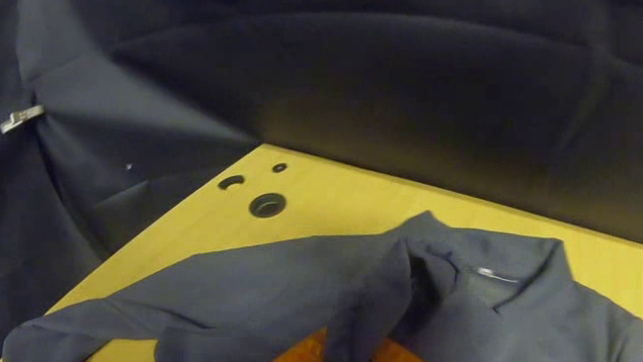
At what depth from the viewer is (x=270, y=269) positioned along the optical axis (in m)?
0.338

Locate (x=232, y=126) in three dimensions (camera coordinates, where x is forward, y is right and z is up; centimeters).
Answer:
(58.4, -17.1, 12.0)

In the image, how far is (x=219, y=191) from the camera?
20.24 inches

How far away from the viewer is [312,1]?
258 mm

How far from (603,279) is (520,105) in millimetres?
257

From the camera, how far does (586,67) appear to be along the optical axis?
16.8 centimetres

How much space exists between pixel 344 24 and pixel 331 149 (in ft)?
0.807

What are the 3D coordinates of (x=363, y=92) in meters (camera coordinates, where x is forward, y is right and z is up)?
(0.337, 0.046, 0.112)

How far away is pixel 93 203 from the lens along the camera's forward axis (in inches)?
28.42

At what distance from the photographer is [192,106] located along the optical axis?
1.919 ft

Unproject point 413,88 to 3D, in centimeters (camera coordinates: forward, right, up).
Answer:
(29.5, 9.0, 10.6)

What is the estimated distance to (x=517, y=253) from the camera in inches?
11.66

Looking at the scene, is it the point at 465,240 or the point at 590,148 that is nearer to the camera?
the point at 590,148

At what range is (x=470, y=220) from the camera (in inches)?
14.33

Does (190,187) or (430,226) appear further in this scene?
(190,187)

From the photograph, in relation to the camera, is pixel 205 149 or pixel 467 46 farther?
pixel 205 149

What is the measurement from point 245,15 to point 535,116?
33.0 cm

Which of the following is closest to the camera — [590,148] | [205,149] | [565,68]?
[565,68]

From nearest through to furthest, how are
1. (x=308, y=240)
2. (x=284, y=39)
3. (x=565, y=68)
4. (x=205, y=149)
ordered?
(x=565, y=68), (x=284, y=39), (x=308, y=240), (x=205, y=149)

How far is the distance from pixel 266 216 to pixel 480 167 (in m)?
0.292

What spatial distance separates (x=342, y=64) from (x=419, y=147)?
14.6cm

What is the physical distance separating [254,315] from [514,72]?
1.143ft

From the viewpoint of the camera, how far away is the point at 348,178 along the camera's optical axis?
0.476 metres
